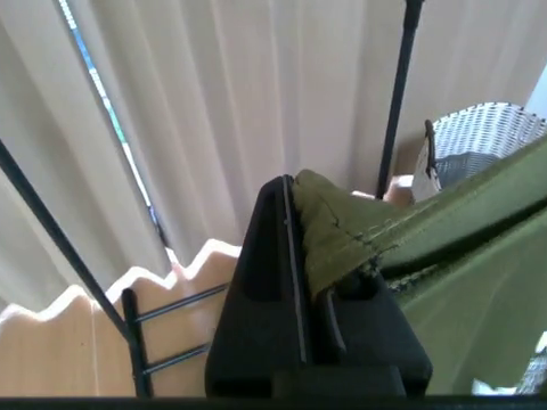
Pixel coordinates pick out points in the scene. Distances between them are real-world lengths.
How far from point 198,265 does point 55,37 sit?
2.513 feet

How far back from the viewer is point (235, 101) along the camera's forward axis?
90.0 centimetres

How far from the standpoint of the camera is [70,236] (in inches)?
37.89

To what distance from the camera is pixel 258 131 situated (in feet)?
3.166

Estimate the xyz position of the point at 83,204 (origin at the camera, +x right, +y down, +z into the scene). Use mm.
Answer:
(-492, -2, 949)

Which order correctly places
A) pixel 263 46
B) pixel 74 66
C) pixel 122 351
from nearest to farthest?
pixel 74 66 < pixel 263 46 < pixel 122 351

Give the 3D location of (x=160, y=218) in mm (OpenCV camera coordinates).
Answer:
(-316, 35, 1025)

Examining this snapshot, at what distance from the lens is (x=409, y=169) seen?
132.1 cm

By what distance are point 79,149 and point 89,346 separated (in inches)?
22.59

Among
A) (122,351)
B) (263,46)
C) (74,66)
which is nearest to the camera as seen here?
(74,66)

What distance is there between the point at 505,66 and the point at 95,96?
1.177 meters

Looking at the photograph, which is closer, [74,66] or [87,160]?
[74,66]

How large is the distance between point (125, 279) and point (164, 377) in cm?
34.8

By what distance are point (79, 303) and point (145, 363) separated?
0.326 m

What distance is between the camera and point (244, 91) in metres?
0.882

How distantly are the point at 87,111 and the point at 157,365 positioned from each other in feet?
2.177

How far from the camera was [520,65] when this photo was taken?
118.7 centimetres

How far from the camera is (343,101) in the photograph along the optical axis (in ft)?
3.280

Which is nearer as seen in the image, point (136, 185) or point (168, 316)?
point (136, 185)

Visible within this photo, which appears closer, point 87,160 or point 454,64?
point 87,160

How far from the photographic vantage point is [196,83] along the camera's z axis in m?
0.805

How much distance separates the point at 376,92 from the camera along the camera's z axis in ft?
3.337

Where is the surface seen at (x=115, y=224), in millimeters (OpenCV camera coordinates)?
(-444, 55, 1033)
